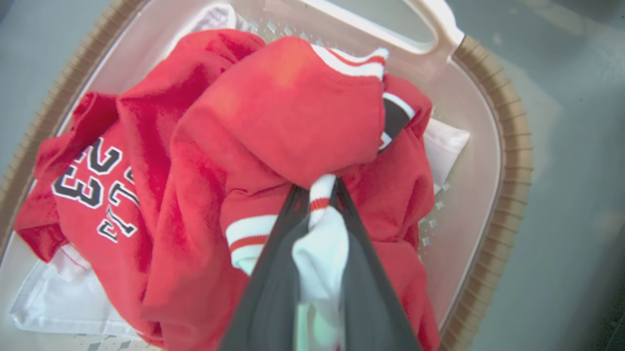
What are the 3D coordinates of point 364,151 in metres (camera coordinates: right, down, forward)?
(0.019, -0.006, 0.089)

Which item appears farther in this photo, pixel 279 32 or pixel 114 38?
pixel 279 32

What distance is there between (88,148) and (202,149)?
0.261ft

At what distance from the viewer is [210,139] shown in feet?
0.319

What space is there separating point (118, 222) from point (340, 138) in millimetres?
114

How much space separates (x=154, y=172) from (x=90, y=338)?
0.503 ft

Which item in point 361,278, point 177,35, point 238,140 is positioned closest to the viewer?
point 361,278

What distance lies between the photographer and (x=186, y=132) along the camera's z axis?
0.099m

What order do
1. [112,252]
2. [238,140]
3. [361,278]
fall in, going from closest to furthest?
[361,278], [238,140], [112,252]

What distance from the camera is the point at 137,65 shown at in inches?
5.76

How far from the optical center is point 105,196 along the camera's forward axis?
11.6 centimetres

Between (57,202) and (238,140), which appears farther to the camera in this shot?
(57,202)

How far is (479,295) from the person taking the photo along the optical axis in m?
0.100

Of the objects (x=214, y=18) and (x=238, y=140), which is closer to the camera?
(x=238, y=140)

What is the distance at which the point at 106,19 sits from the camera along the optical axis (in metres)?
0.121

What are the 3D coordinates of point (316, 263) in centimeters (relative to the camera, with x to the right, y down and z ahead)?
(0.1, 2.7, 6.7)

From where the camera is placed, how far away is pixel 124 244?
0.109 metres

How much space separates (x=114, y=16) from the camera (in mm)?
123

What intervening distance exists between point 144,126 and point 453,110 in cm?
17.1

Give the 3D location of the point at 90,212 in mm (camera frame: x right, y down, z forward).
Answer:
(-117, 24, 118)

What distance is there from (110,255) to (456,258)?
179 mm

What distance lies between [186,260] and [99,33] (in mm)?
131

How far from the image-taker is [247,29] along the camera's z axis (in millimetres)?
162
